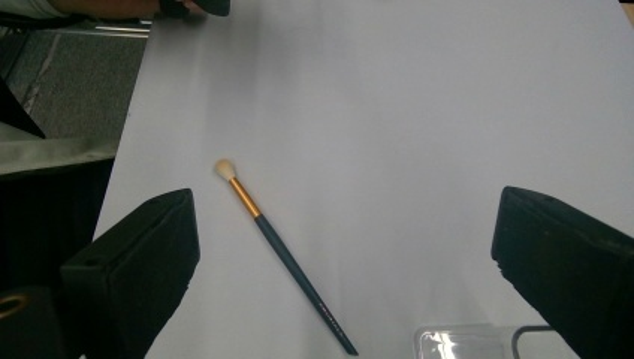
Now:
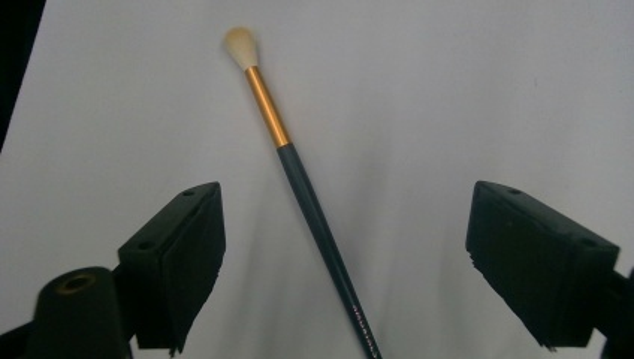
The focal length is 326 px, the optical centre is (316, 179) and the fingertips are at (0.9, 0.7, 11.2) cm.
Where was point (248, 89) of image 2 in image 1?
[232, 190]
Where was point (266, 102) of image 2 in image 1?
[243, 194]
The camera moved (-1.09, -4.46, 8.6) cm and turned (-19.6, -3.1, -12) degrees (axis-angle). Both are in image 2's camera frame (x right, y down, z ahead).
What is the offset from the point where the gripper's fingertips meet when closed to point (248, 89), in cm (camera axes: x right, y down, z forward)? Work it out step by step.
In image 1: (232, 190)
Lens distortion: small
Without the rotation = (232, 190) rotated by (19.6, 3.1, 12) degrees = (258, 59)
Shift in y = 59 - 89 = -30 px
Pixels from centre = 59 - 179 = -120 px
Depth = (focal length * move down - pixels from centre * move ahead) / shift = (326 * (-4.46) - (-120) * 8.6) / (-30) = (-1453.96 - (-1032)) / (-30) = -421.96 / (-30) = 14.1 cm
Right of the camera = (x - centre x) * depth / focal length = (248 - 316) * 14.1 / 326 = -2.9 cm
Down from the camera = (y - centre y) * depth / focal length = (89 - 179) * 14.1 / 326 = -3.9 cm
From the fingertips = (right, down, depth) - fingertips = (-2.9, -3.9, 14.1) - (0.9, 0.7, 11.2) = (-3.8, -4.6, 2.9) cm
Would closing now pinch that exact spot? no
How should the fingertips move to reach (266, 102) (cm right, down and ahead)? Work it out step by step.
In image 1: (243, 194)
Lens distortion: small
Without the rotation = (243, 194) rotated by (19.6, 3.1, 12) degrees = (269, 66)
Shift in y = 66 - 102 = -36 px
Pixels from centre = 66 - 179 = -113 px
Depth = (focal length * move down - pixels from centre * move ahead) / shift = (326 * (-4.46) - (-113) * 8.6) / (-36) = (-1453.96 - (-971.8)) / (-36) = -482.16 / (-36) = 13.4 cm
Right of the camera = (x - centre x) * depth / focal length = (266 - 316) * 13.4 / 326 = -2.1 cm
Down from the camera = (y - centre y) * depth / focal length = (102 - 179) * 13.4 / 326 = -3.2 cm
From the fingertips = (right, down, depth) - fingertips = (-2.1, -3.2, 13.4) - (0.9, 0.7, 11.2) = (-3.0, -3.9, 2.2) cm
Would closing now pinch that exact spot? no
